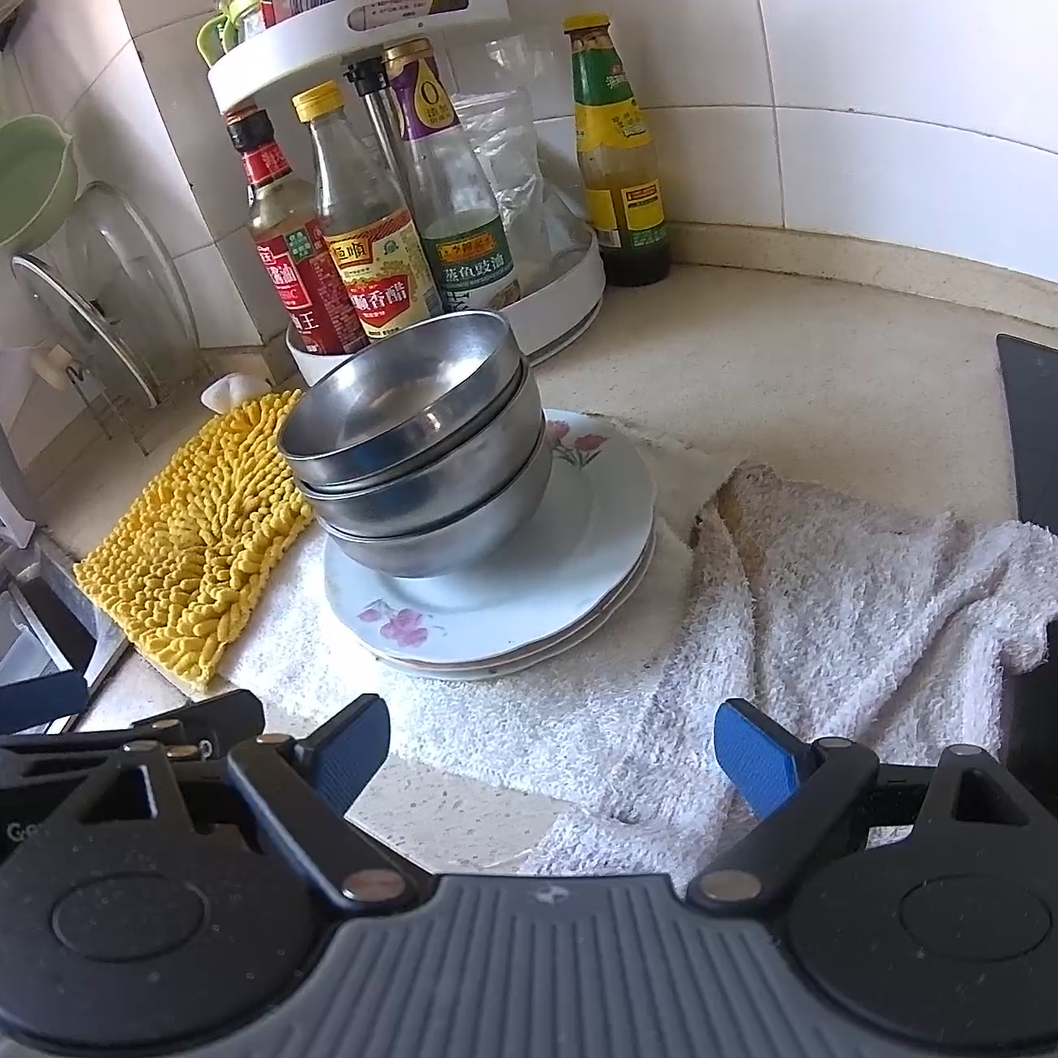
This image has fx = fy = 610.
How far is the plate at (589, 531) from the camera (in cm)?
28.2
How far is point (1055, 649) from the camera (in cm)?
19.3
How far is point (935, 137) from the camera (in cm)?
32.3
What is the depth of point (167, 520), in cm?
40.6
